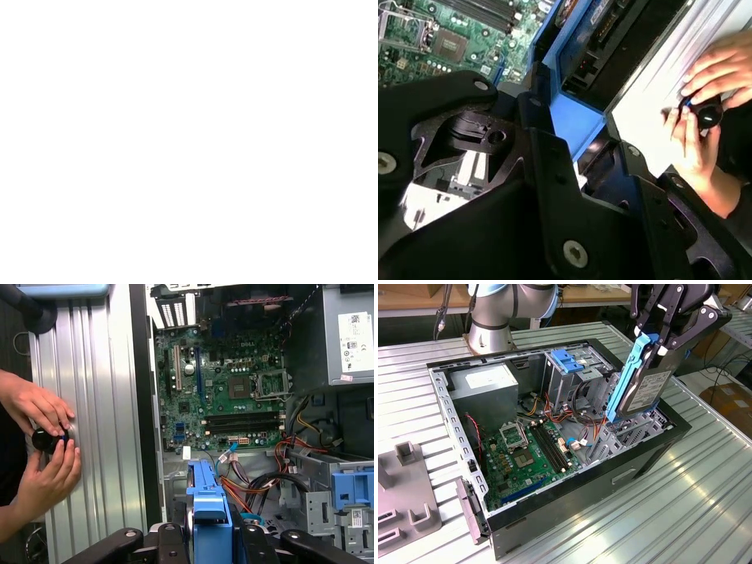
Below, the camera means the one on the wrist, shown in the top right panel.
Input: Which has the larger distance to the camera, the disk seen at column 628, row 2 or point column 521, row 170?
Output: the disk seen at column 628, row 2
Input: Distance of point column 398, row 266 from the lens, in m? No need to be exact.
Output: 0.06 m
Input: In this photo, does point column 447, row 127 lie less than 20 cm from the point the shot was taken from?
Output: yes
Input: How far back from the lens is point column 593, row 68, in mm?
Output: 135 mm
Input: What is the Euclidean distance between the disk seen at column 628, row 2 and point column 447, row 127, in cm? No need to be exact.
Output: 8 cm
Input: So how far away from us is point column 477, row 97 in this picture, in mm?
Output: 100 mm
